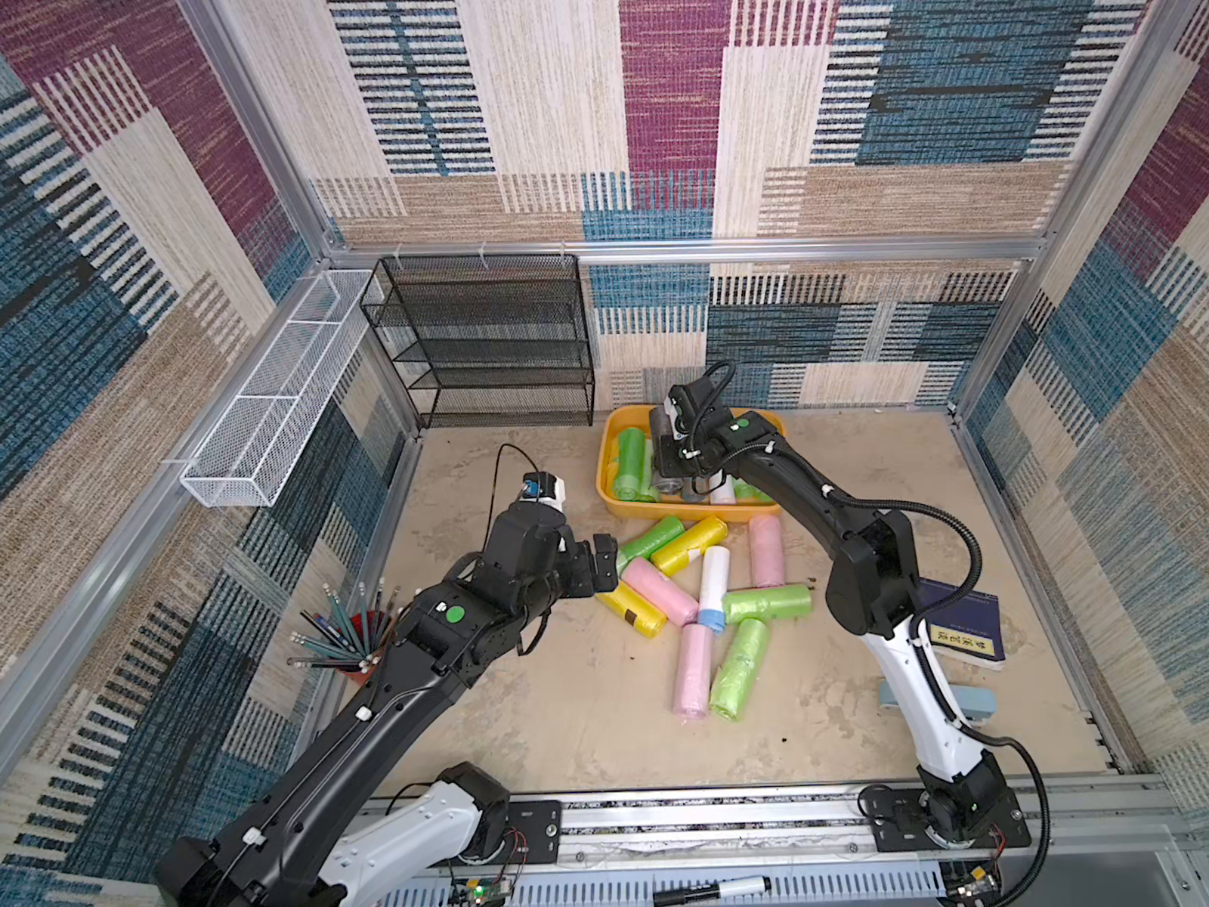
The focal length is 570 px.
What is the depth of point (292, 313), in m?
0.84
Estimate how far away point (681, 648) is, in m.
0.89
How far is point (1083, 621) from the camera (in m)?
0.93
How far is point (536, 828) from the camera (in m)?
0.75
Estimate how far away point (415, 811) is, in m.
0.59
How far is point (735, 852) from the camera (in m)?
0.74
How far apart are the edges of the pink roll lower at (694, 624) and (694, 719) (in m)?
0.14
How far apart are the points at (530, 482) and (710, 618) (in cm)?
41.8
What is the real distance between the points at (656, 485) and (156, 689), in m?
0.69
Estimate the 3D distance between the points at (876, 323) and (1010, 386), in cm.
28.1
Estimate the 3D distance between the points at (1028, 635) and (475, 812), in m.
0.85
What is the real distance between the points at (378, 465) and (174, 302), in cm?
50.6
